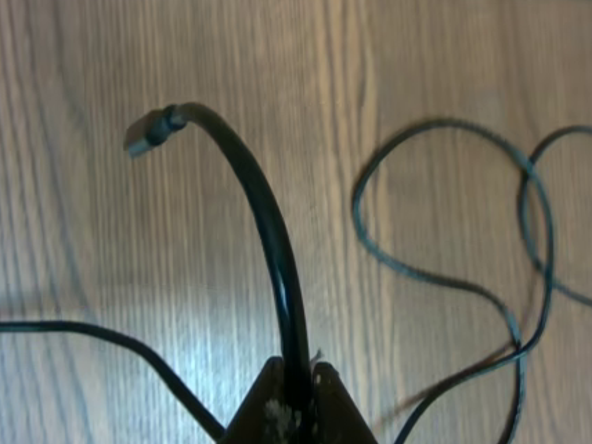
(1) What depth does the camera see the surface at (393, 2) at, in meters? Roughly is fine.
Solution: Estimated at 0.28 m.
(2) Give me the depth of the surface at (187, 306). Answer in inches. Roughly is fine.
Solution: Maybe 9 in.
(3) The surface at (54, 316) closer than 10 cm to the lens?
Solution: no
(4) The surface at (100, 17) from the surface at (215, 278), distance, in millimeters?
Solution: Around 147 mm.
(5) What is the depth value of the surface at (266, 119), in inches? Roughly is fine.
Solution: The surface at (266, 119) sits about 10 in away.
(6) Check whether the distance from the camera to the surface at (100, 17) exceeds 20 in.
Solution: no
